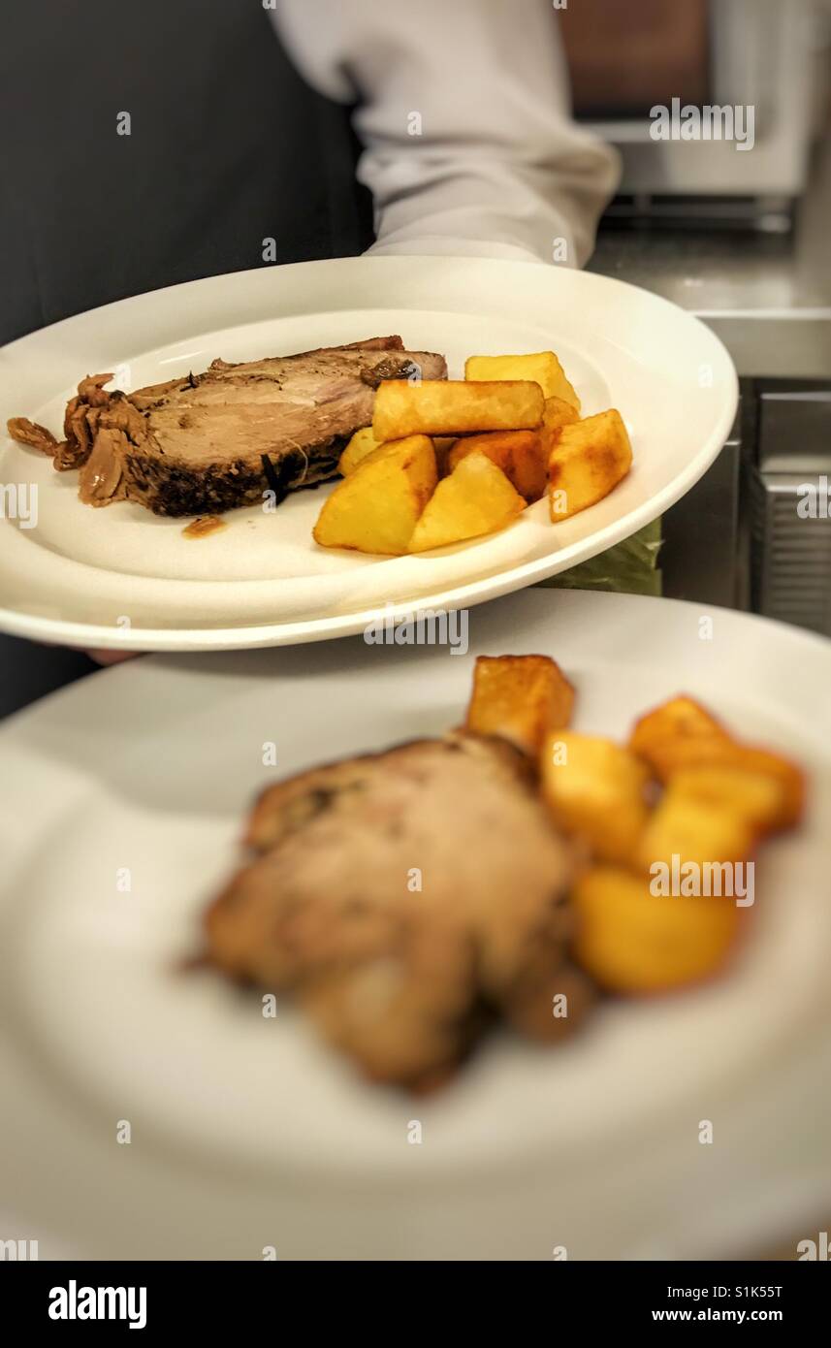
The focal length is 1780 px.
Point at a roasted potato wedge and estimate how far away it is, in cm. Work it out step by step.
Pixel: (719, 750)
Opposite edges: (640, 719), (804, 805)
Size in the image = √((804 − 640)² + (805 − 719)²) = 185 px
Actual size ≈ 4.9 cm
Depth = focal length × actual size / size in the image = 1780 × 4.9 / 185 = 47.1 cm
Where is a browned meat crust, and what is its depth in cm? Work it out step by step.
Pixel: (399, 925)
Opposite edges: (207, 912), (566, 901)
Size in the image = √((566 − 207)² + (912 − 901)²) = 359 px
Actual size ≈ 8.6 cm
Depth = focal length × actual size / size in the image = 1780 × 8.6 / 359 = 42.6 cm
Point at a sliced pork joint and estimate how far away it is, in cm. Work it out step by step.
Pixel: (224, 426)
Opposite edges: (58, 466), (446, 373)
Size in the image = √((446 − 58)² + (466 − 373)²) = 399 px
Actual size ≈ 14.8 cm
Depth = focal length × actual size / size in the image = 1780 × 14.8 / 399 = 66.0 cm
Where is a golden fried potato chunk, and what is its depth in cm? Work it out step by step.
Pixel: (454, 407)
Opposite edges: (374, 411), (544, 401)
Size in the image = √((544 − 374)² + (411 − 401)²) = 170 px
Actual size ≈ 5.9 cm
Depth = focal length × actual size / size in the image = 1780 × 5.9 / 170 = 61.8 cm
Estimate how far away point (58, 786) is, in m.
0.498
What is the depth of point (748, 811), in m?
0.449
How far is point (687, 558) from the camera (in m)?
0.575
